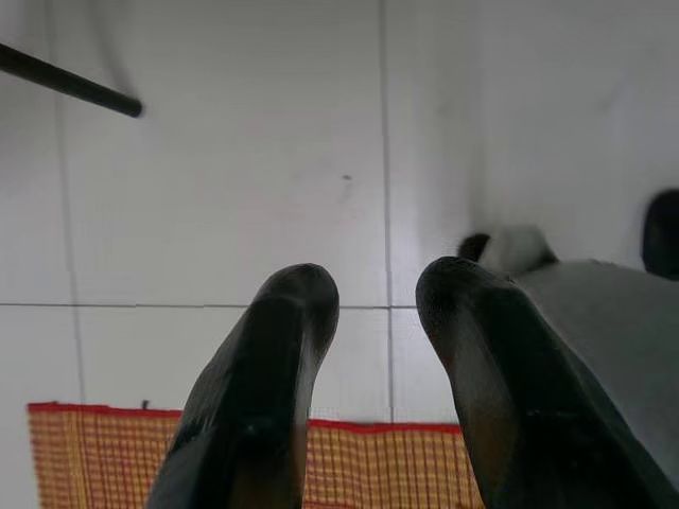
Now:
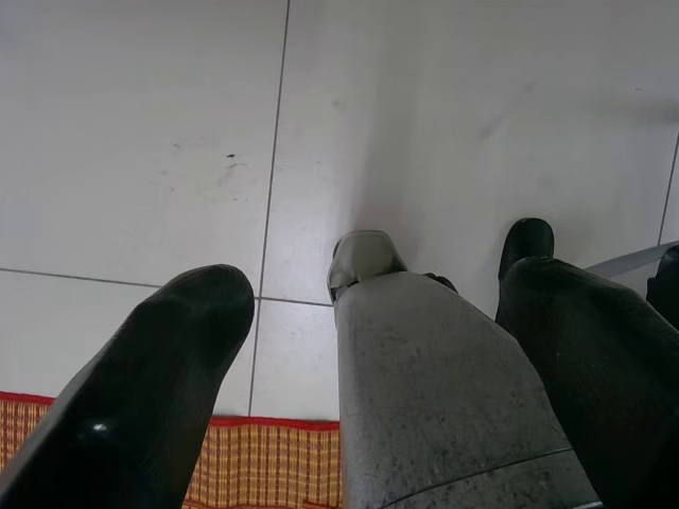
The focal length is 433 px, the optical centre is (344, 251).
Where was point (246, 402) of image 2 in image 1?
[388, 408]
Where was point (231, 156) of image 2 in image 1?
[346, 177]
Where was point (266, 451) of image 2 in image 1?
[413, 456]
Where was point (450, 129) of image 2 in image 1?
[564, 112]
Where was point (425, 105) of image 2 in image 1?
[534, 93]
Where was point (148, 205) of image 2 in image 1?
[277, 233]
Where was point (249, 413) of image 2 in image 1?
[392, 419]
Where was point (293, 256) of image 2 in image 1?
[416, 263]
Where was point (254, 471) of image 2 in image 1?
[403, 476]
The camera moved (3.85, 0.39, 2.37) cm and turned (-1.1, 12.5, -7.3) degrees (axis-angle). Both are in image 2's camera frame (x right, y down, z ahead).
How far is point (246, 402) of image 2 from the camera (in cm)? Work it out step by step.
In image 1: (388, 408)
Lens distortion: small
Without the rotation = (388, 408) rotated by (1.1, -12.5, 7.3) degrees = (274, 398)
Shift in x = 274 - 246 = 28 px
Pixels from centre = 274 - 344 = -70 px
Depth = (focal length · move right - pixels from centre · move ahead) / shift = (433 · 3.85 - (-70) · 2.37) / 28 = (1667.05 - (-165.9)) / 28 = 1832.95 / 28 = 65.5 cm
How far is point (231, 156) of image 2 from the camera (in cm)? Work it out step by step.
In image 1: (346, 177)
Lens distortion: small
Without the rotation = (346, 177) rotated by (1.1, -12.5, 7.3) degrees = (261, 162)
Shift in x = 261 - 231 = 30 px
Pixels from centre = 261 - 344 = -83 px
Depth = (focal length · move right - pixels from centre · move ahead) / shift = (433 · 3.85 - (-83) · 2.37) / 30 = (1667.05 - (-196.71)) / 30 = 1863.76 / 30 = 62.1 cm
